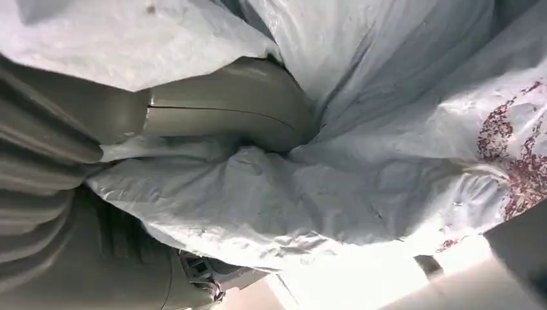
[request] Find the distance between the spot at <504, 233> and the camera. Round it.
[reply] ~24 cm
